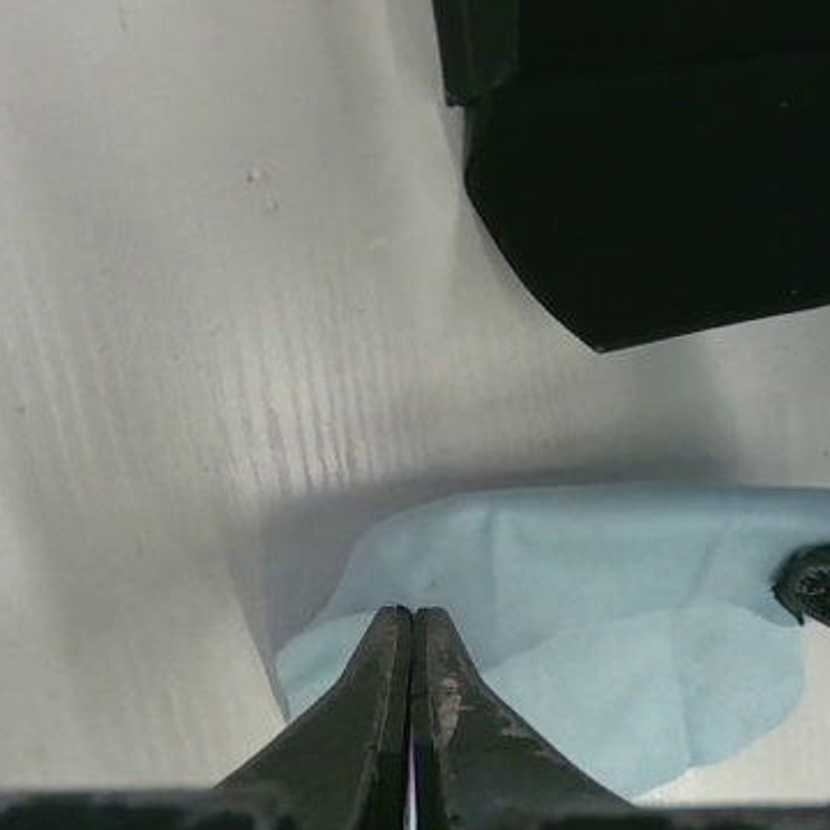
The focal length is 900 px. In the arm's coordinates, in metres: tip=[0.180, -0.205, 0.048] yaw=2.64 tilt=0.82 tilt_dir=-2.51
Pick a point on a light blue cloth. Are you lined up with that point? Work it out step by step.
Light blue cloth: at (619, 614)
Going straight down, the gripper lands at: (334, 577)
Gap right in the picture ≈ 0.067 m
Gap up in the picture ≈ -0.014 m
Picture right, in the arm's axes = (cos(yaw), sin(yaw)) = (cos(2.64), sin(2.64)) = (-0.877, 0.481)
Picture up, in the arm's axes = (-sin(yaw), cos(yaw)) = (-0.481, -0.877)
Move = gap right · picture right + gap up · picture up = 0.067 · (-0.877, 0.481) + (-0.014) · (-0.481, -0.877) = (-0.052, 0.045) m
Target = tip + move = (0.180, -0.205) + (-0.052, 0.045) = (0.128, -0.160) m
Distance to move = √((-0.052)² + 0.045²) = 0.069 m
Lined up (within 0.02 m)? 0.069 ≥ 0.02, so no
